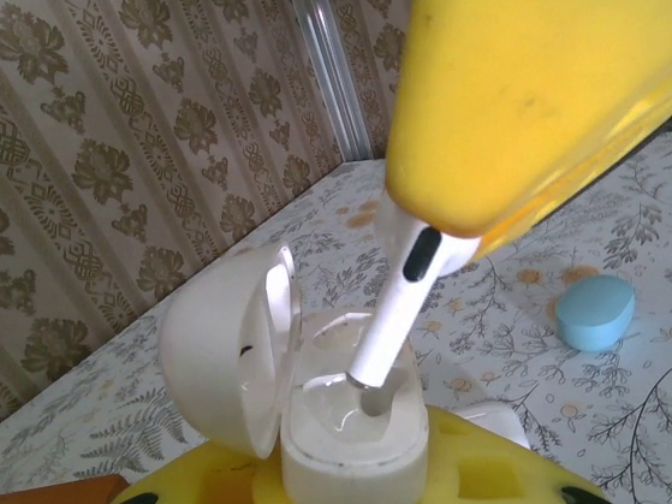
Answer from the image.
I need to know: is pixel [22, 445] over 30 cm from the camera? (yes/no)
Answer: yes
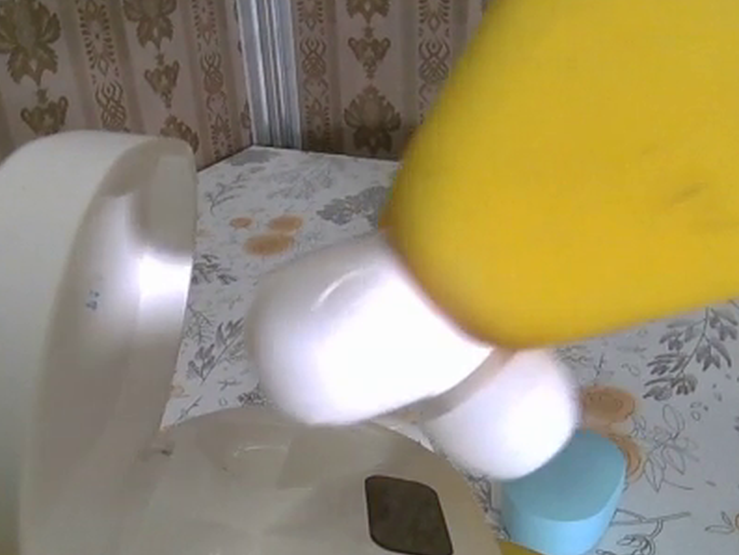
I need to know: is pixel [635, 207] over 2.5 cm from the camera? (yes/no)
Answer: yes
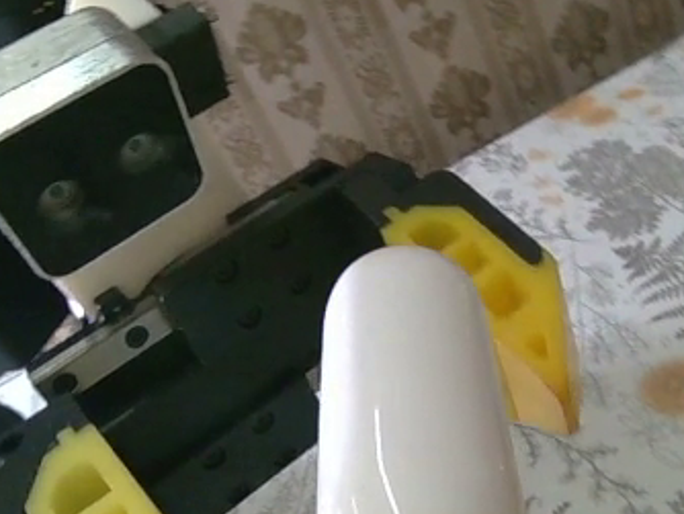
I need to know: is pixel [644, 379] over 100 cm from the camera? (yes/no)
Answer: no
